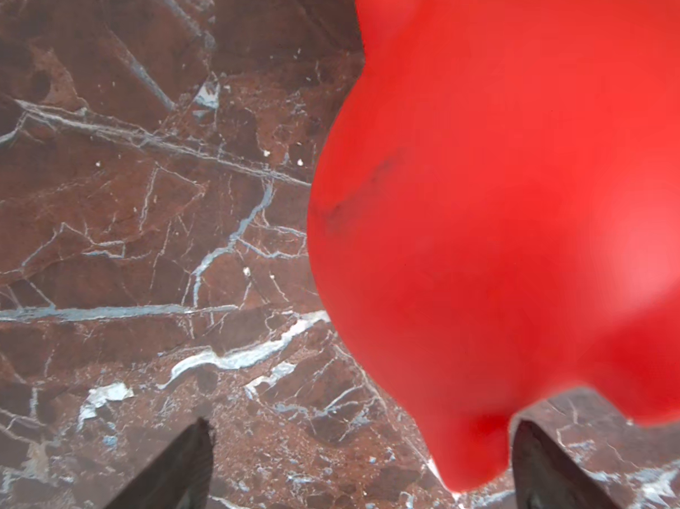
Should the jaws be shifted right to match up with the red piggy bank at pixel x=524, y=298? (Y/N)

Y

